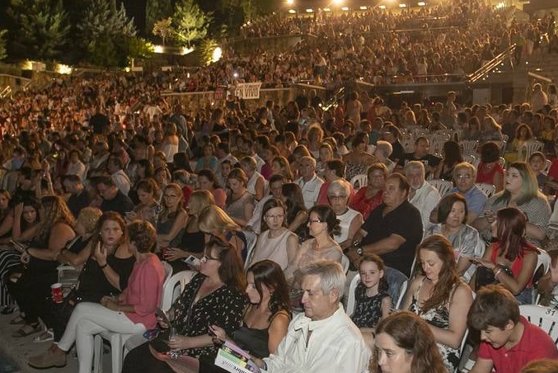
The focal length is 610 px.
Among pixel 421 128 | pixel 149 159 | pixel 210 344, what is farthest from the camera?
pixel 421 128

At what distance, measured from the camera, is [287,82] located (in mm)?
24281

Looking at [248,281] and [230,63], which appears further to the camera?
[230,63]

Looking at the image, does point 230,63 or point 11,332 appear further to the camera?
point 230,63

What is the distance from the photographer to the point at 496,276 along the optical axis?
162 inches

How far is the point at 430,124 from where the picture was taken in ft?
39.9

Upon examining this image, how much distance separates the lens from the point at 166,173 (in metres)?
8.24

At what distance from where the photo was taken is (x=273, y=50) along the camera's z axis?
1728 inches

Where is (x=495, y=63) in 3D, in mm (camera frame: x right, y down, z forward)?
(7627, -4314, 21206)

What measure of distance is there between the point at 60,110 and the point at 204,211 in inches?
672

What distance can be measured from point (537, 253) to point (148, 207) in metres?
4.46

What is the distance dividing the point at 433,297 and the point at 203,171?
15.3ft

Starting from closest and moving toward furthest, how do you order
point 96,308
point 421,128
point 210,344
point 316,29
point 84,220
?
point 210,344
point 96,308
point 84,220
point 421,128
point 316,29

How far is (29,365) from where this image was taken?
18.3 ft

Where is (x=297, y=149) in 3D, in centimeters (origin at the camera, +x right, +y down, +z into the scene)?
(30, -56, 947)

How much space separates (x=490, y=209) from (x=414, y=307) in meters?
2.04

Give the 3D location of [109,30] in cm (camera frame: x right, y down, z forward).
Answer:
(-1356, -1245, 5118)

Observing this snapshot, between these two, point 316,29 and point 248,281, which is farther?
point 316,29

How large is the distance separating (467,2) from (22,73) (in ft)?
94.6

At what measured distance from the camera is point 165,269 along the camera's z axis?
16.1ft

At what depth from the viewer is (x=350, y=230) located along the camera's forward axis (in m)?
5.97

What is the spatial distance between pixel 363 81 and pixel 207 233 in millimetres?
17756

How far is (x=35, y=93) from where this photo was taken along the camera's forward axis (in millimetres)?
29105
